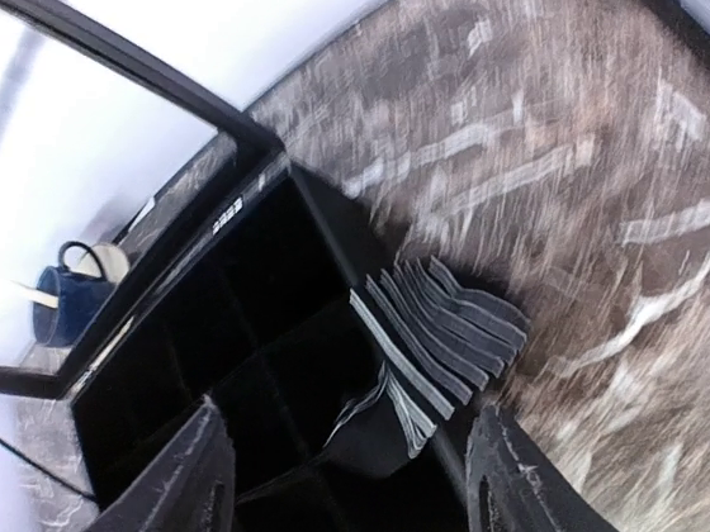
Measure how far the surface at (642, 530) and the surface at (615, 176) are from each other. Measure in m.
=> Approx. 0.207 metres
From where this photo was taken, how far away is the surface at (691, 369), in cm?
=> Approx. 18.4 centimetres
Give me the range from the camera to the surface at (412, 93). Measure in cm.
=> Approx. 30.9 centimetres
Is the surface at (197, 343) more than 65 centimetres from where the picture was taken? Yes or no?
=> No
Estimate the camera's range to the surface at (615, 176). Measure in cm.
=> Approx. 22.5 centimetres
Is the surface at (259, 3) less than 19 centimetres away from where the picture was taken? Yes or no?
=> No
